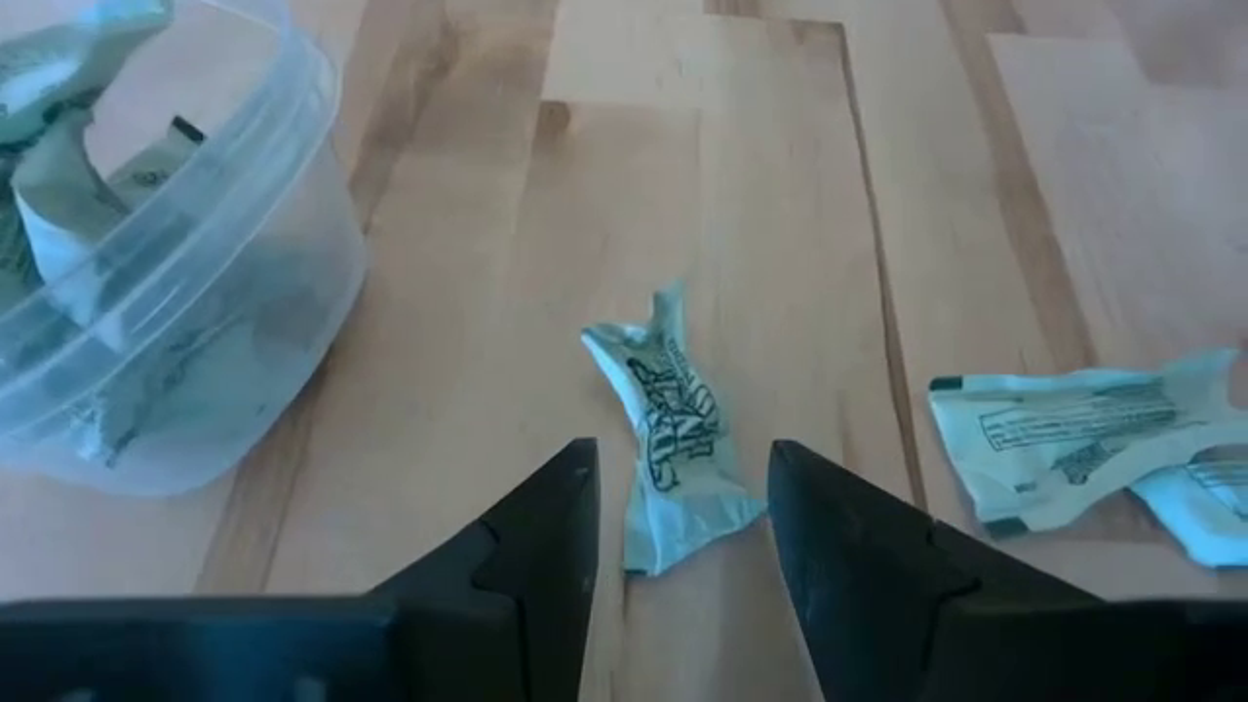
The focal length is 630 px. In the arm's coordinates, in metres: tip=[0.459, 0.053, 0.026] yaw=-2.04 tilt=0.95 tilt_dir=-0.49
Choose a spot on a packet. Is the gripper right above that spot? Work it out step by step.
Packet: at (691, 506)
Spot straight below the gripper: (687, 472)
Offset right in the picture ≈ 0.001 m
Offset up in the picture ≈ -0.006 m
Picture right, in the arm's axes = (cos(yaw), sin(yaw)) = (cos(-2.04), sin(-2.04)) = (-0.452, -0.892)
Picture up, in the arm's axes = (-sin(yaw), cos(yaw)) = (0.892, -0.452)
Move = offset right × picture right + offset up × picture up = 0.001 × (-0.452, -0.892) + (-0.006) × (0.892, -0.452) = (-0.006, 0.002) m
Goal = tip + move = (0.459, 0.053) + (-0.006, 0.002) = (0.453, 0.055) m
Distance to move = √((-0.006)² + 0.002²) = 0.006 m
Lined up (within 0.02 m)? 0.006 < 0.02, so yes
